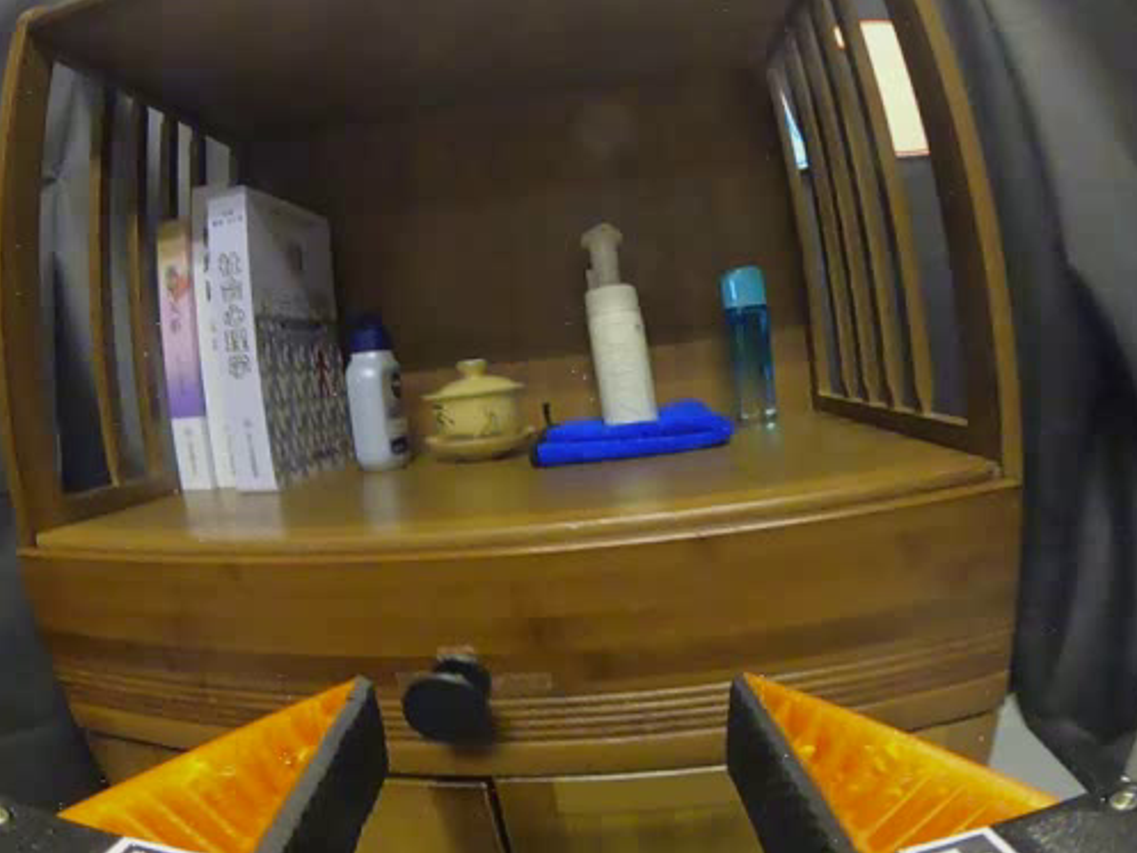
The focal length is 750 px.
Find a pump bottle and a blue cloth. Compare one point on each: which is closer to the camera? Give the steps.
Pump bottle: pixel (623, 332), depth: about 59.4 cm
Blue cloth: pixel (630, 437), depth: about 50.2 cm
Comparison: 50.2 < 59.4
Closer: blue cloth
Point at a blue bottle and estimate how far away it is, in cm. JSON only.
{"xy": [746, 346], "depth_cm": 57.1}
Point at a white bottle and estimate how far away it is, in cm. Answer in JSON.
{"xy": [378, 401], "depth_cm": 56.8}
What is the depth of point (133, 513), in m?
0.436
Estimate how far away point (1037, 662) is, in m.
0.972
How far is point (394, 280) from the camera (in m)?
0.714
